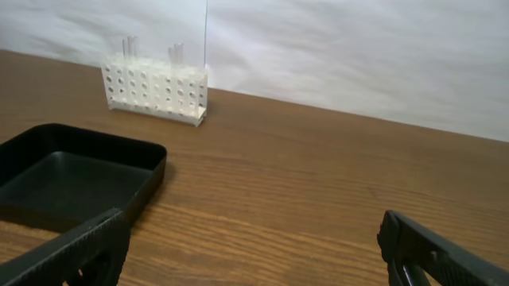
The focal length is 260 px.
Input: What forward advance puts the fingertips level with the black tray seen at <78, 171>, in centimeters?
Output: 21.2 cm
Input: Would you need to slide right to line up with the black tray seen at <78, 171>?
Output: No
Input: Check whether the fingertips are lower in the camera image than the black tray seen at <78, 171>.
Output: Yes
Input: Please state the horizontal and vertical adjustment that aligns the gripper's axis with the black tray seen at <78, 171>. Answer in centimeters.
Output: Left 23.9 cm, then down 12.2 cm
